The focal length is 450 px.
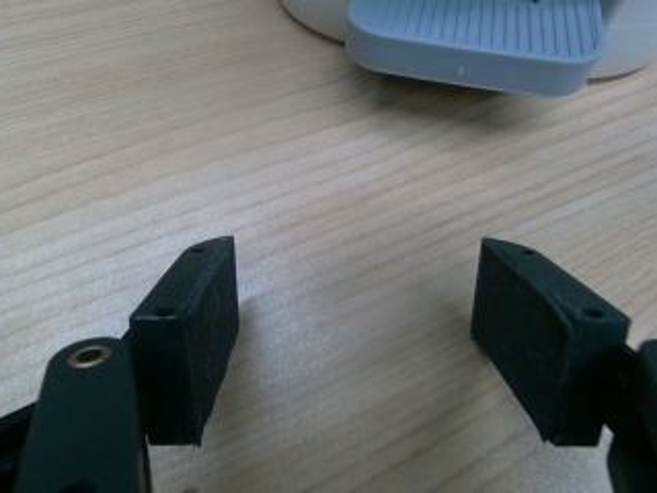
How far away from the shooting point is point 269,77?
15.0 centimetres

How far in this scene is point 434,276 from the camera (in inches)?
4.48

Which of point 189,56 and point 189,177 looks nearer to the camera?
point 189,177

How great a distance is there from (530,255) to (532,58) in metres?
0.058

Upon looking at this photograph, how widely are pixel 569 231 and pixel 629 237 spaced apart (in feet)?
0.052

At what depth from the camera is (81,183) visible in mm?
124

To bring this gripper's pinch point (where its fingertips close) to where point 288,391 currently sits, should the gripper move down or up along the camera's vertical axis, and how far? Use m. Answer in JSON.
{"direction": "down", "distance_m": 0.025}

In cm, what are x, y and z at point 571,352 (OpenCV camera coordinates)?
(3.5, 1.5, 6.5)

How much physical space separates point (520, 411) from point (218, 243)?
7.4 cm

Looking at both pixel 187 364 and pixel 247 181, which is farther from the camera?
pixel 247 181

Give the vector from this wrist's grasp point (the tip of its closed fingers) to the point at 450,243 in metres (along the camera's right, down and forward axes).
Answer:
(0.026, -0.007, 0.006)

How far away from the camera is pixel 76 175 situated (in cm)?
12.5

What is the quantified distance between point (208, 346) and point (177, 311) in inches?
0.46

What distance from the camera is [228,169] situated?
12.8 centimetres

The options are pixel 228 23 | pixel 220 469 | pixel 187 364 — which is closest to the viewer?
pixel 187 364

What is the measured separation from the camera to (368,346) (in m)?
0.104

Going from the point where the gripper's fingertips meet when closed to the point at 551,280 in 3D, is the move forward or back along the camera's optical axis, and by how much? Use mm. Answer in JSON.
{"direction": "back", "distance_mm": 39}

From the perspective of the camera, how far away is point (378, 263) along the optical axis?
0.115m

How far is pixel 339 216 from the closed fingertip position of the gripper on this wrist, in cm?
1.8

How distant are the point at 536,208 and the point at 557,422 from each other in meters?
0.072

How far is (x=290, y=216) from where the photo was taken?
0.397 ft

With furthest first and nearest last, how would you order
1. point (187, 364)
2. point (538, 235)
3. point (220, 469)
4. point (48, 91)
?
point (48, 91)
point (538, 235)
point (220, 469)
point (187, 364)

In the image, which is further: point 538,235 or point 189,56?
point 189,56

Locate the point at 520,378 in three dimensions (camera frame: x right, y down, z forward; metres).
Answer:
(0.033, 0.023, 0.078)

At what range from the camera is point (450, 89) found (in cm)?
15.0

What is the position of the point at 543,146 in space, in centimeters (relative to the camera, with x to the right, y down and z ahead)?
(6.5, -3.0, 13.8)

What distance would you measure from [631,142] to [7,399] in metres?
0.182
